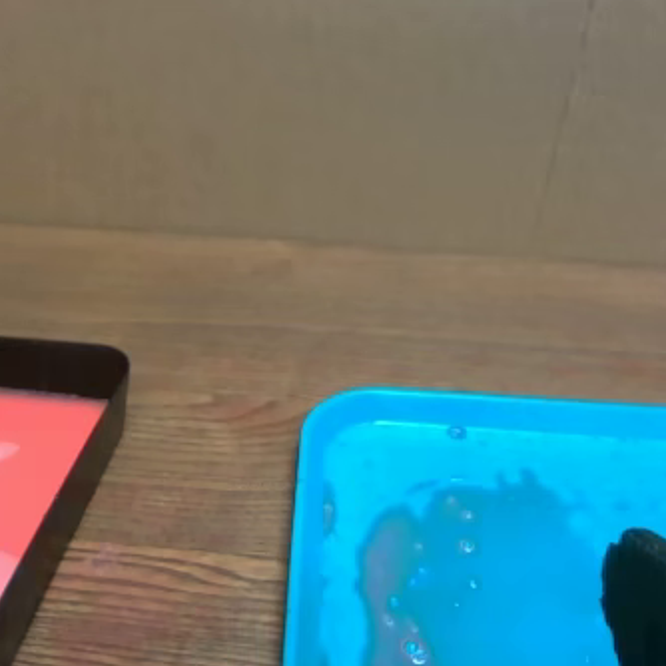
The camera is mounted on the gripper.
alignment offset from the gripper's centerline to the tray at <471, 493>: 9.3 centimeters to the right, 15.2 centimeters down
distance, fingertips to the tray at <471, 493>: 26.2 centimeters
